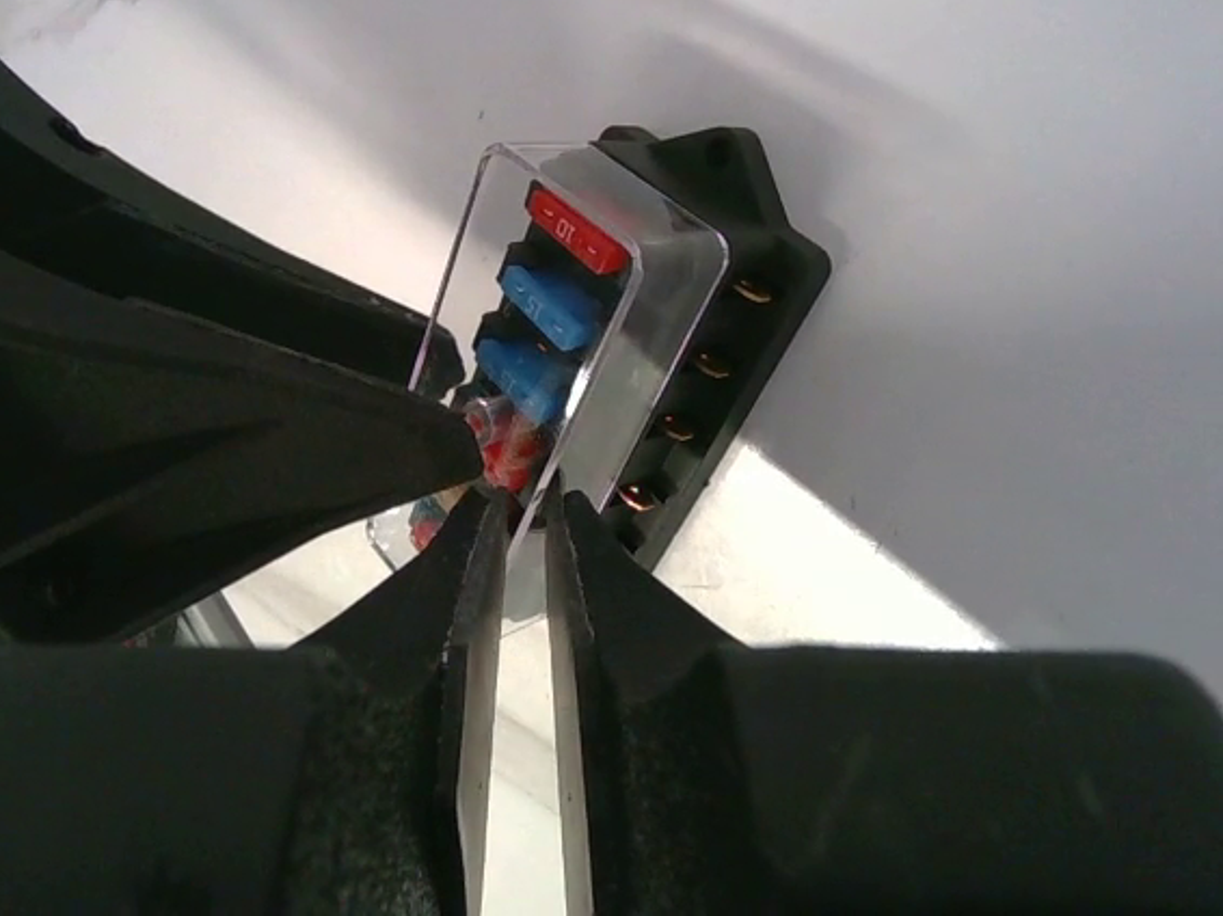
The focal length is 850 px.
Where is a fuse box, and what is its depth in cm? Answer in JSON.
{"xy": [629, 288], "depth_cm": 13.1}
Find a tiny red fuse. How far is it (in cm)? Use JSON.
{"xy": [575, 234], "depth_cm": 13.7}
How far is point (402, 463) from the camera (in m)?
0.144
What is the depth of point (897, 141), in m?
0.131
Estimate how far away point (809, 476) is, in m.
0.151
